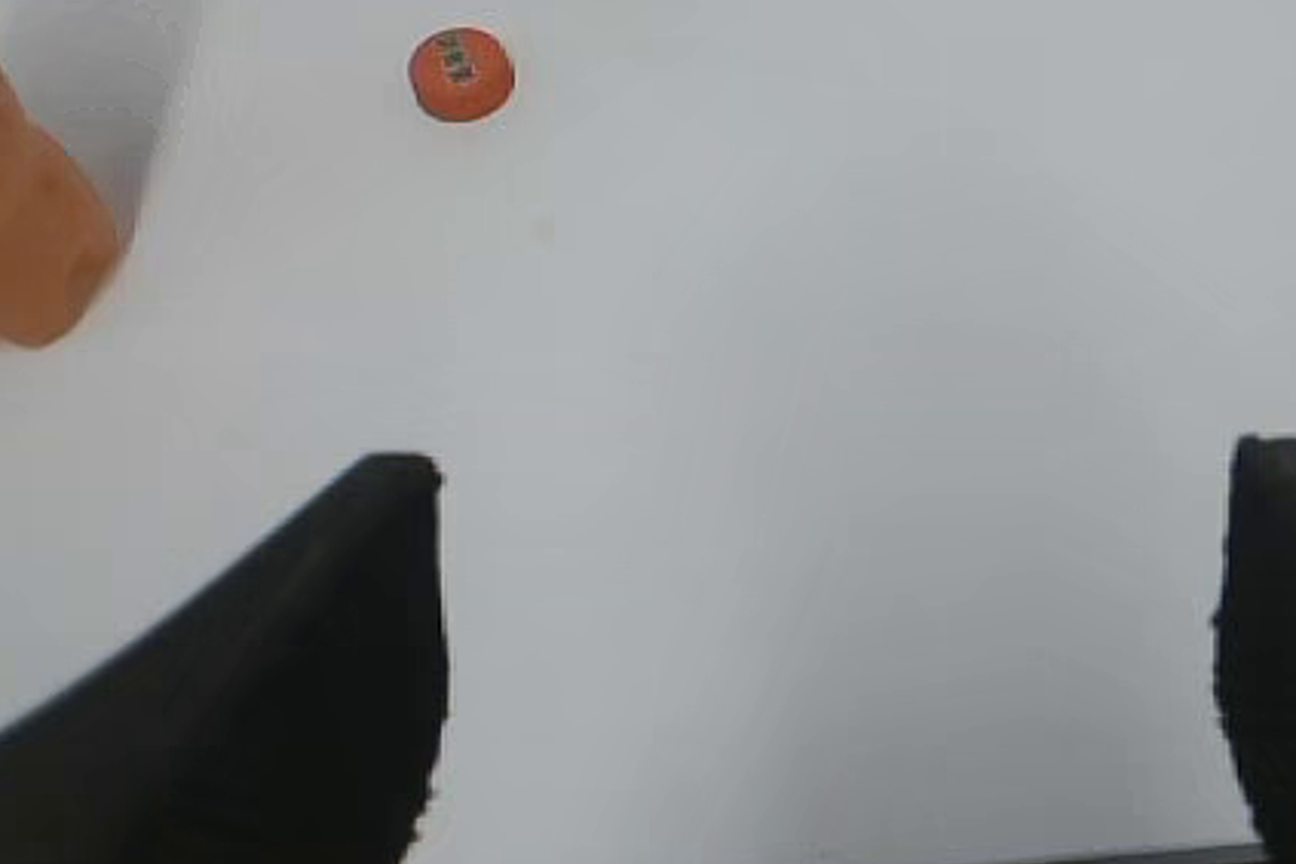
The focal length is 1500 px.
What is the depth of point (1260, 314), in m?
0.423
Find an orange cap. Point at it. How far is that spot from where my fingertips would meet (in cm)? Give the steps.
Where the fingertips would meet: at (840, 562), depth ≈ 12.1 cm
Orange cap: at (464, 75), depth ≈ 45.5 cm
Forward = object depth - fingertip depth = 45.5 - 12.1 = 33.4 cm
Right of the fingertips ≈ -11.7 cm
Down from the fingertips ≈ -7.7 cm
Distance = √(forward² + right² + down²) = √(33.4² + (-11.7)² + (-7.7)²) = 36.2 cm
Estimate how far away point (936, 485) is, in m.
0.392
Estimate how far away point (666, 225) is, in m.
0.441
